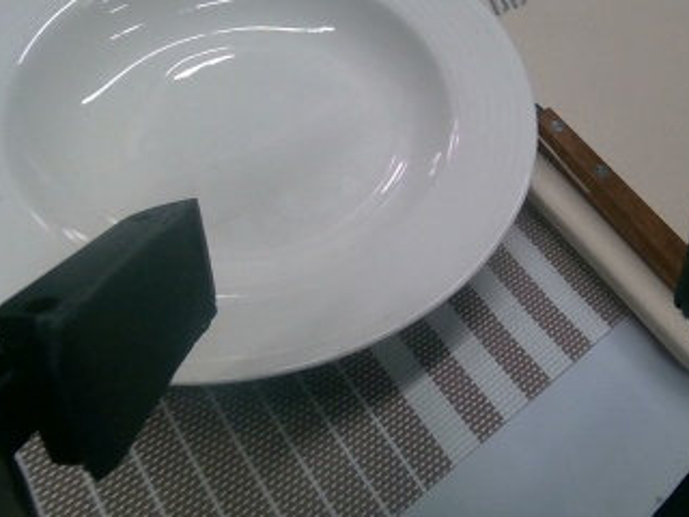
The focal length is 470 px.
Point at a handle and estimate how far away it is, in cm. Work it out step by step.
Pixel: (631, 218)
Edge pixels: (597, 207), (624, 182)
Span in the image = √((624 − 597)² + (207 − 182)²) = 37 px
Physical span ≈ 1.5 cm
Depth = focal length × physical span ÷ span in the image = 470 × 1.5 ÷ 37 = 19.1 cm
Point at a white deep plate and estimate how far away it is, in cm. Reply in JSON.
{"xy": [328, 115], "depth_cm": 19.7}
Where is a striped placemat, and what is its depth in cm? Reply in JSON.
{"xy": [330, 440], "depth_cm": 14.6}
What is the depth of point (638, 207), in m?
0.188
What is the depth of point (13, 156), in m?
0.151
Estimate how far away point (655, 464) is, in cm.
15.8
